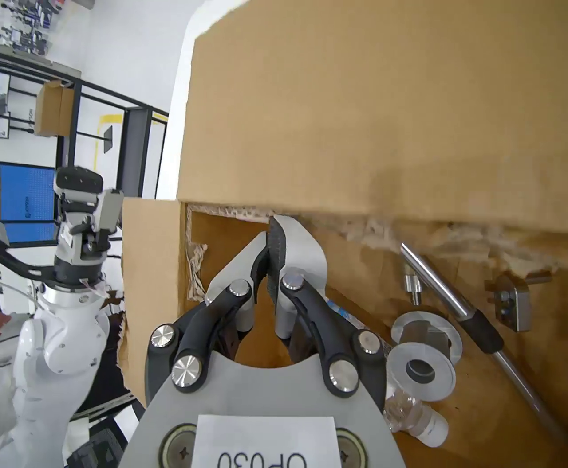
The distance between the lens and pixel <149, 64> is 1.853 m.
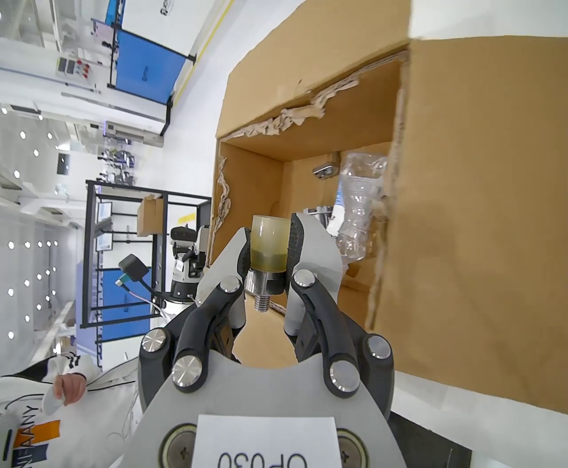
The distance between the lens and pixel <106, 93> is 3.582 m.
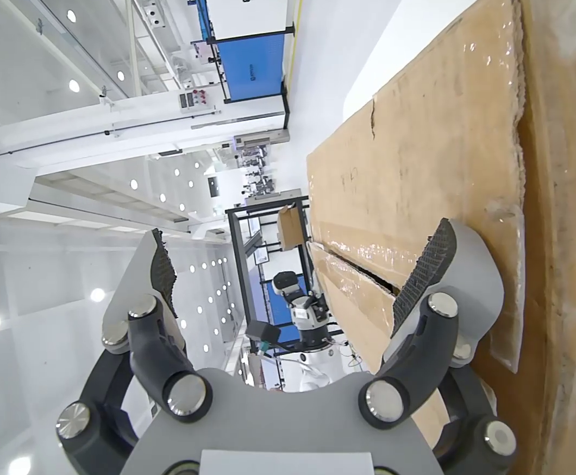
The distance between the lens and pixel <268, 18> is 3.035 m.
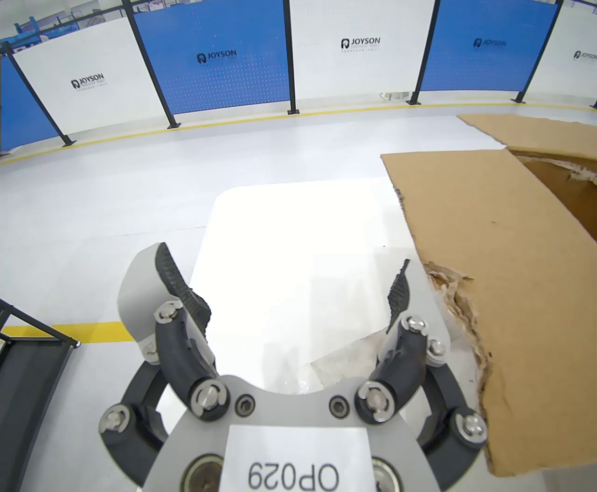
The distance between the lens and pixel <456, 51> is 2.162 m.
